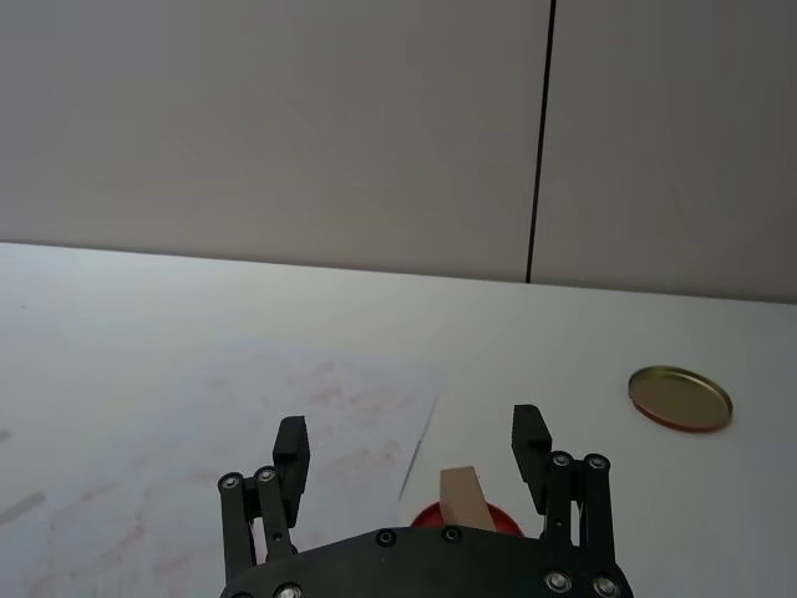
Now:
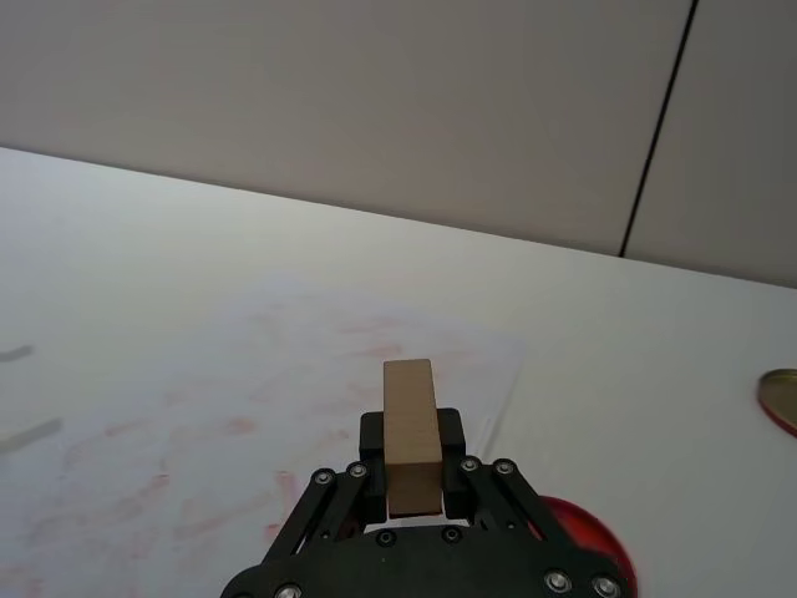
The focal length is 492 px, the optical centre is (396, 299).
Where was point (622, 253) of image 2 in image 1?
[527, 279]
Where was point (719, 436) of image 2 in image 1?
[597, 431]
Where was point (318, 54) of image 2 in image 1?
[245, 134]
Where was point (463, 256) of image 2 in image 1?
[392, 298]
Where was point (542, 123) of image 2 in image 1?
[444, 179]
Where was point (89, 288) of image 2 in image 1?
[54, 368]
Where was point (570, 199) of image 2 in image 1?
[478, 239]
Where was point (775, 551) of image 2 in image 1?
[632, 515]
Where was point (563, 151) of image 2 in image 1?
[465, 200]
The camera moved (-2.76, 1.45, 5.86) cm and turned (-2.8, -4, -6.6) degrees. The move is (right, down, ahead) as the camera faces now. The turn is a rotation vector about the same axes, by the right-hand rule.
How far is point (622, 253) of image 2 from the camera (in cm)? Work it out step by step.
Same point in image 1: (527, 279)
Lens distortion: small
Corrected for the turn = (527, 279) rotated by (2.8, 4, 6.6) degrees = (568, 272)
Disparity in x = 568 - 622 = -54 px
Pixels from centre = 568 - 396 = 172 px
Depth = (focal length * move right - pixels from centre * move ahead) / disparity = (492 * (-2.76) - 172 * 5.86) / (-54) = (-1357.92 - 1007.92) / (-54) = -2365.84 / (-54) = 43.8 cm
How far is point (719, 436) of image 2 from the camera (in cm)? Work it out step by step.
Same point in image 1: (597, 431)
Lens distortion: small
Corrected for the turn = (597, 431) rotated by (2.8, 4, 6.6) degrees = (620, 434)
Disparity in x = 620 - 719 = -99 px
Pixels from centre = 620 - 396 = 224 px
Depth = (focal length * move right - pixels from centre * move ahead) / disparity = (492 * (-2.76) - 224 * 5.86) / (-99) = (-1357.92 - 1312.64) / (-99) = -2670.56 / (-99) = 27.0 cm
